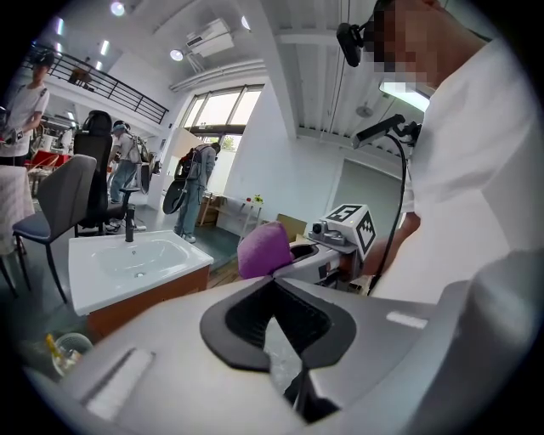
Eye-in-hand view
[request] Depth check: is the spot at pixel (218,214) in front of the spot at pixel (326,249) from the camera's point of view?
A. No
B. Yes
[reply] A
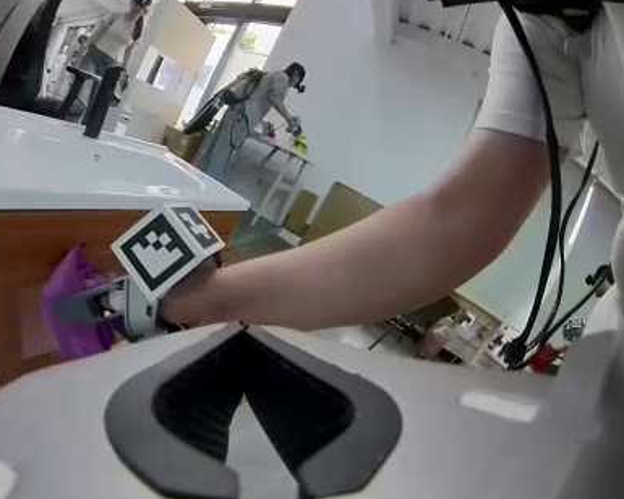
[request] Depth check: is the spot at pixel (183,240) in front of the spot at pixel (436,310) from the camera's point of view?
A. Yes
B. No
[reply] A
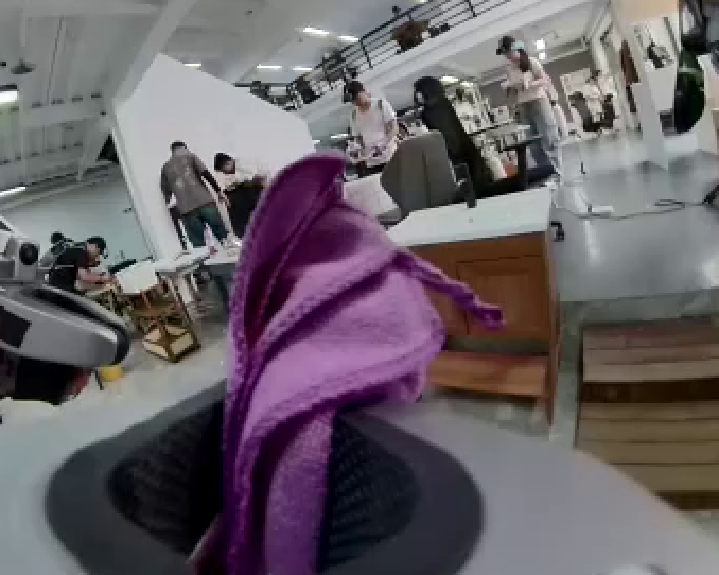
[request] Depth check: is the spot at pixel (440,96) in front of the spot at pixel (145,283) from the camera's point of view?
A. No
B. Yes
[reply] B
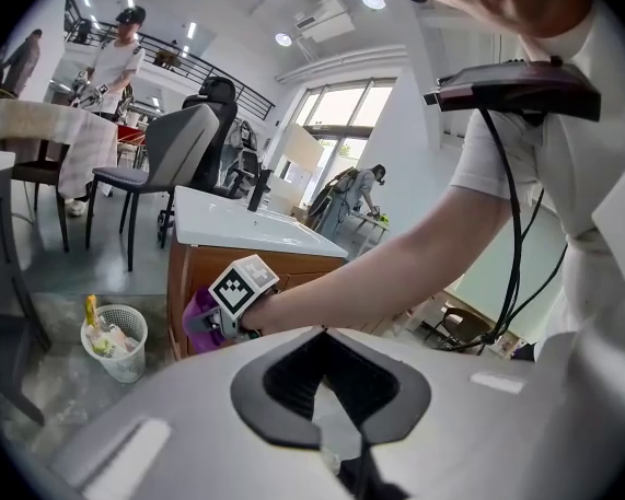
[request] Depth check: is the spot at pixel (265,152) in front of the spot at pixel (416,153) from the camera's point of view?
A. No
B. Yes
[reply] A
